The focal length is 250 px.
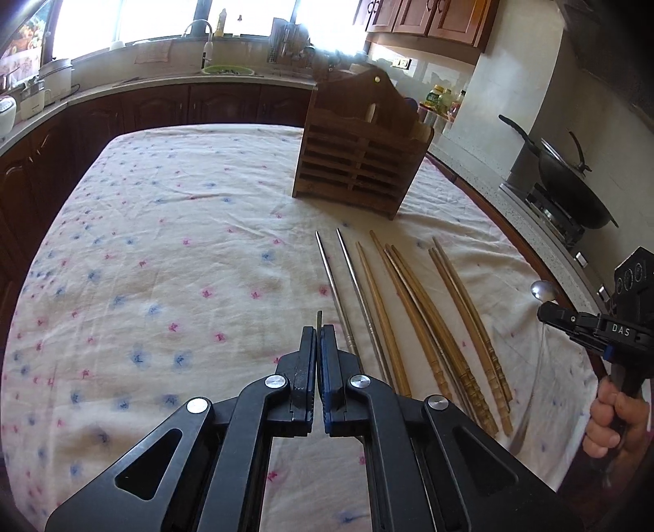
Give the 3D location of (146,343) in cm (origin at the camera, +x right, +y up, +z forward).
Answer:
(-11.7, -5.2, 14.2)

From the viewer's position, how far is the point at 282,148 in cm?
41.6

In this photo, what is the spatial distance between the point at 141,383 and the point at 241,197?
226mm

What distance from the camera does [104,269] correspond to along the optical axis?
16.7cm

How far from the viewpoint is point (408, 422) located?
6.5 centimetres

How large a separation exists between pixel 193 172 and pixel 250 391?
319mm

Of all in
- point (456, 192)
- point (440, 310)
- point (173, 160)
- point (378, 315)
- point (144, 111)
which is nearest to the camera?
point (378, 315)

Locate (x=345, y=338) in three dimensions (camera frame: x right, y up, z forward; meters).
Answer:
(0.024, -0.053, 0.187)

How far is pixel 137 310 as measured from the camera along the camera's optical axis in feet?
0.510

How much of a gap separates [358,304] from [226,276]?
0.374 feet

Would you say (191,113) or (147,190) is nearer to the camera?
(147,190)

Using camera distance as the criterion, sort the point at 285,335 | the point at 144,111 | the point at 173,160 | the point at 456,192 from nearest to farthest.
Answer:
the point at 285,335
the point at 173,160
the point at 456,192
the point at 144,111

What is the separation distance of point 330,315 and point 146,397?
0.150 metres

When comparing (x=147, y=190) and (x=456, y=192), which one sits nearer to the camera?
(x=147, y=190)

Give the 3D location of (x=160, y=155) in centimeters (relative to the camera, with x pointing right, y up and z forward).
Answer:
(-24.9, 18.2, 32.3)

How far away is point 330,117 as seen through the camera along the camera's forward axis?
0.237 metres

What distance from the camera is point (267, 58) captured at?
1.128 metres

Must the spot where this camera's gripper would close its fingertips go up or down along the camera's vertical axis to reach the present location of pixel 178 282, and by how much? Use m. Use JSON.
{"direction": "up", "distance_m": 0.023}

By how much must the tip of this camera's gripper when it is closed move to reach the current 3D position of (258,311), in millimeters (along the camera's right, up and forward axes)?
(-42, 3, 55)

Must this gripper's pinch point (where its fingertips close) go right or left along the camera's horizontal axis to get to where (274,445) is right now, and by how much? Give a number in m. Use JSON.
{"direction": "left", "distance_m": 0.024}

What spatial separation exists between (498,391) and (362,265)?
0.191 metres

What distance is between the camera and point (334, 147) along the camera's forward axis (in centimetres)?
26.4

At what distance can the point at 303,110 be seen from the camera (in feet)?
3.760

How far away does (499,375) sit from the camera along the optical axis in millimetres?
185

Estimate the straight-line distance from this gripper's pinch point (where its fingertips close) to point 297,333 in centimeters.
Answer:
5.3

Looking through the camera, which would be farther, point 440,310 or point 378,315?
point 440,310

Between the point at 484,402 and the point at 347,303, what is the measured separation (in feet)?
0.519
